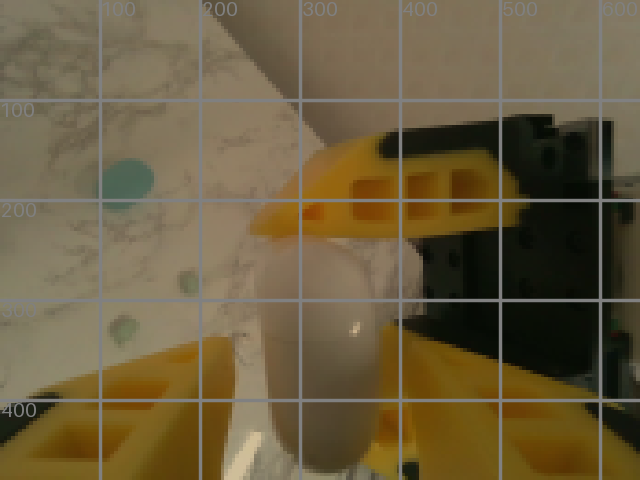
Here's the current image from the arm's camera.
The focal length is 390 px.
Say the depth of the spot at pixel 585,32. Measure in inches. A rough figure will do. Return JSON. {"answer_in": 20}
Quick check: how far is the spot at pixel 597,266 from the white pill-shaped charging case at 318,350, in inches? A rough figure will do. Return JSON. {"answer_in": 3}
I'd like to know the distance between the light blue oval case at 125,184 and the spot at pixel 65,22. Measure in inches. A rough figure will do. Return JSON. {"answer_in": 9}
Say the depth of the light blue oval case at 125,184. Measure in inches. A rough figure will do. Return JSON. {"answer_in": 15}
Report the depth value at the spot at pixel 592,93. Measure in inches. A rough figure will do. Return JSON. {"answer_in": 21}
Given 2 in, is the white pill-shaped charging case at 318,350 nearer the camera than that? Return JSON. {"answer": false}
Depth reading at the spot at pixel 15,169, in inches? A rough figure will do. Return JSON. {"answer_in": 14}
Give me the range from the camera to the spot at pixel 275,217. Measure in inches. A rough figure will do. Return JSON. {"answer_in": 4}
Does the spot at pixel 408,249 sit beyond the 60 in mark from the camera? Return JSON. {"answer": false}
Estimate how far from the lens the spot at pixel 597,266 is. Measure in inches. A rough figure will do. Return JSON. {"answer_in": 4}
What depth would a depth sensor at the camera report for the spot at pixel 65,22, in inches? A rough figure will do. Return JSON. {"answer_in": 18}
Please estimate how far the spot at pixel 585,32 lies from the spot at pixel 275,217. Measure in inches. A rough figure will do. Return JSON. {"answer_in": 24}
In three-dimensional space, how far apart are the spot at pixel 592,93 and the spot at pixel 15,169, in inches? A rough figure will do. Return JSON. {"answer_in": 27}
